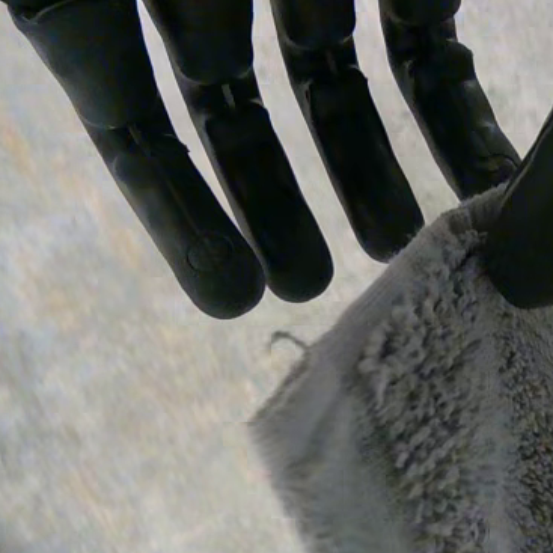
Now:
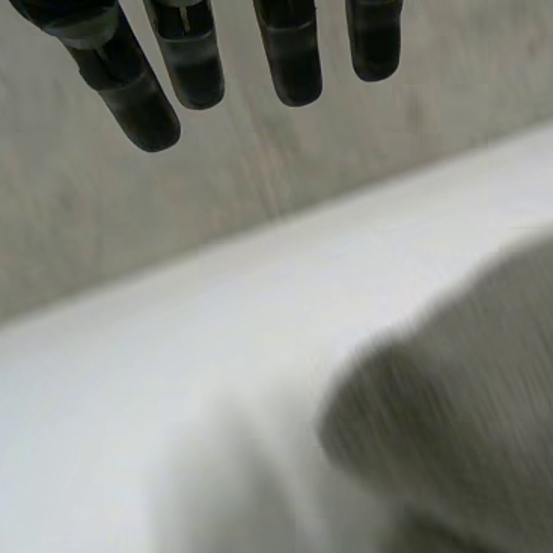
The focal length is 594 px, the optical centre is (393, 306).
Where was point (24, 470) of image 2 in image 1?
out of view
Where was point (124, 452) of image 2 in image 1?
out of view
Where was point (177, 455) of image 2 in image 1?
out of view
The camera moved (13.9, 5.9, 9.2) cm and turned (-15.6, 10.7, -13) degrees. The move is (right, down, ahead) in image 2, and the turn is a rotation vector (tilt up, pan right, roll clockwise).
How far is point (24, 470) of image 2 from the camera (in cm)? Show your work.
Same point in image 1: out of view, so can't triangulate
Depth by eye: about 33.3 cm
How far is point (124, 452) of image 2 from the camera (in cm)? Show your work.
Same point in image 1: out of view, so can't triangulate
Depth by eye: about 33.0 cm
